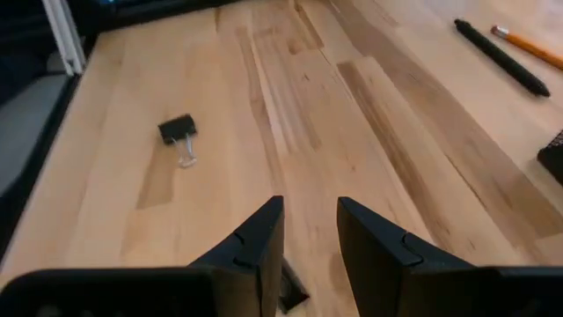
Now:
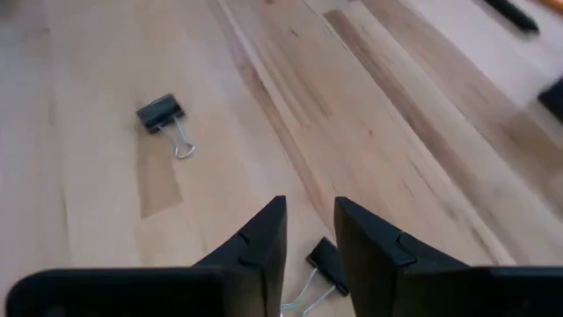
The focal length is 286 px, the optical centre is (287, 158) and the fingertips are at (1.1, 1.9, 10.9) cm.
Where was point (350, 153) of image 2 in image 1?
[329, 183]
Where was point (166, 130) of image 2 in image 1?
[179, 143]
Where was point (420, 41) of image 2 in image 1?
[423, 95]
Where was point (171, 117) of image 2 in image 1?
[185, 133]
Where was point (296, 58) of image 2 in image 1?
[303, 98]
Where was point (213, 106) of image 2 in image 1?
[220, 129]
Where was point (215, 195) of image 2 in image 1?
[199, 200]
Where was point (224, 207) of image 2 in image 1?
[207, 210]
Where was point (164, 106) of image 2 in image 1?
[181, 124]
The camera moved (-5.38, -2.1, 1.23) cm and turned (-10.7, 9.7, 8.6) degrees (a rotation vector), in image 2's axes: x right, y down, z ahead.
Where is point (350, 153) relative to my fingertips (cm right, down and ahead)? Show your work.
In image 1: (329, 183)
Lens distortion: small
Corrected for the turn = (329, 183) rotated by (10.7, -9.7, -8.6) degrees = (280, 127)
Parallax in x = 280 - 350 = -70 px
Pixels from centre = 280 - 287 = -7 px
Depth = (focal length * move right - pixels from centre * move ahead) / parallax = (286 * (-5.38) - (-7) * 1.23) / (-70) = (-1538.68 - (-8.61)) / (-70) = -1530.07 / (-70) = 21.9 cm
Right of the camera = (x - centre x) * depth / focal length = (350 - 287) * 21.9 / 286 = 4.8 cm
Down from the camera = (y - centre y) * depth / focal length = (153 - 158) * 21.9 / 286 = -0.4 cm
From the fingertips = (right, down, depth) - fingertips = (4.8, -0.4, 21.9) - (1.1, 1.9, 10.9) = (3.7, -2.3, 11.0) cm
Between the fingers? no
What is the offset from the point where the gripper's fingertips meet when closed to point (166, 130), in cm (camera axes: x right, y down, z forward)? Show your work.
In image 1: (179, 143)
Lens distortion: small
Corrected for the turn = (179, 143) rotated by (10.7, -9.7, -8.6) degrees = (110, 107)
Parallax in x = 110 - 166 = -56 px
Pixels from centre = 110 - 287 = -177 px
Depth = (focal length * move right - pixels from centre * move ahead) / parallax = (286 * (-5.38) - (-177) * 1.23) / (-56) = (-1538.68 - (-217.71)) / (-56) = -1320.97 / (-56) = 23.6 cm
Right of the camera = (x - centre x) * depth / focal length = (166 - 287) * 23.6 / 286 = -10.0 cm
Down from the camera = (y - centre y) * depth / focal length = (130 - 158) * 23.6 / 286 = -2.3 cm
From the fingertips = (right, down, depth) - fingertips = (-10.0, -2.3, 23.6) - (1.1, 1.9, 10.9) = (-11.1, -4.2, 12.7) cm
Between the fingers? no
